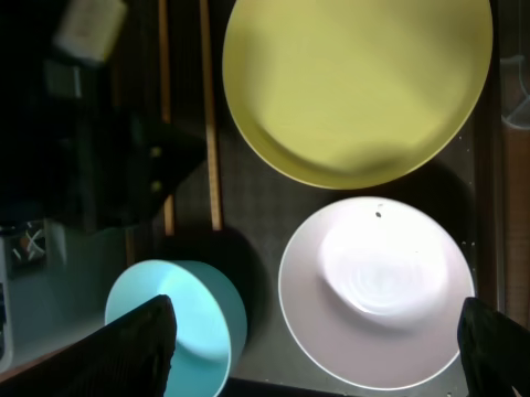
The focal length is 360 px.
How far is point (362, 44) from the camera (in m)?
0.26
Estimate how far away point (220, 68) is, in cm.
29.5
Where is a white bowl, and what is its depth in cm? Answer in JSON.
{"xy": [375, 280], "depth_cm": 26.1}
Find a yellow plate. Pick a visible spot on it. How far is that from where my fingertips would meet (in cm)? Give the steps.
Where the fingertips would meet: pixel (311, 328), depth ≈ 9.5 cm
Yellow plate: pixel (353, 73), depth ≈ 25.8 cm
Ahead = object depth - fingertip depth = 25.8 - 9.5 = 16.3 cm
Right of the fingertips ≈ 3.0 cm
Down from the fingertips ≈ -12.4 cm
Straight-line distance = √(ahead² + right² + down²) = √(16.3² + 3.0² + (-12.4)²) = 20.7 cm
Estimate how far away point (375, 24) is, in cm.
25.1
